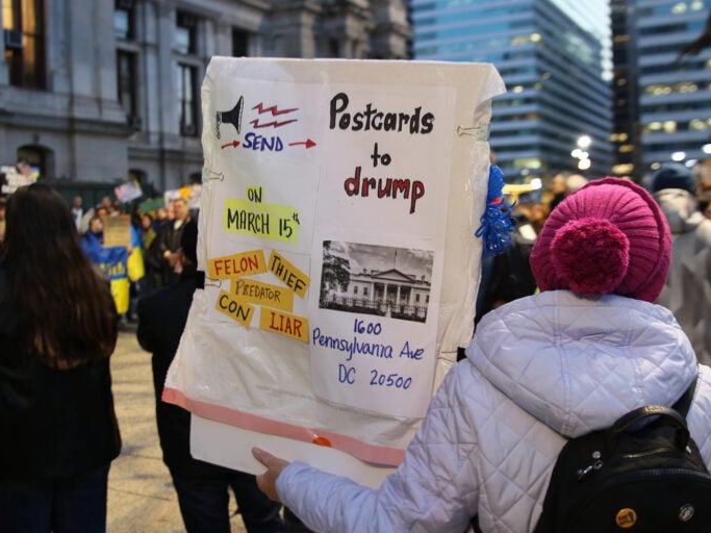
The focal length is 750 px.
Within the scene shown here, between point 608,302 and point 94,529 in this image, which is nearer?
point 608,302

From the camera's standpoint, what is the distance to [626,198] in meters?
1.52

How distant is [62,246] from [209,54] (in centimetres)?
3592

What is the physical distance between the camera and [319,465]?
220 centimetres

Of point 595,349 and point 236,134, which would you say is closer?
point 595,349

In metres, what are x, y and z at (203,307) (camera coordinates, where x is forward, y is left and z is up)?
(2.41, 0.49, -0.13)

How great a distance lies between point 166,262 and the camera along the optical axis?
11557mm

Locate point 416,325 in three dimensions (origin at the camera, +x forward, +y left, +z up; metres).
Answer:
(2.07, -0.17, -0.16)

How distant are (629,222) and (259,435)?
1.31m

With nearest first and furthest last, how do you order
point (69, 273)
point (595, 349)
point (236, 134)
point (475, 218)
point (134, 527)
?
point (595, 349)
point (475, 218)
point (236, 134)
point (69, 273)
point (134, 527)

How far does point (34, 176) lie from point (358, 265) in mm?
15885

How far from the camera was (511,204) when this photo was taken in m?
2.10

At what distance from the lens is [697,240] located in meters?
4.75

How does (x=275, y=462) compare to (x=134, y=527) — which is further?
(x=134, y=527)

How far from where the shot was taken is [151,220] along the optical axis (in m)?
15.4

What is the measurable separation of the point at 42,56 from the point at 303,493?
87.0 ft

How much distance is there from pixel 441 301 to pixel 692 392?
29.1 inches

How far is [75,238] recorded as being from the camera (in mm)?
2910

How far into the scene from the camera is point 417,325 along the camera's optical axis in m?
2.07

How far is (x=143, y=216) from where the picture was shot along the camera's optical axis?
15.4 metres

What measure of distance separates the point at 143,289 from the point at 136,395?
5895 mm

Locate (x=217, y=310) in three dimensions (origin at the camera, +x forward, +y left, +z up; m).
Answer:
(2.39, 0.44, -0.14)

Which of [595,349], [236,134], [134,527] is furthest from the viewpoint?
[134,527]
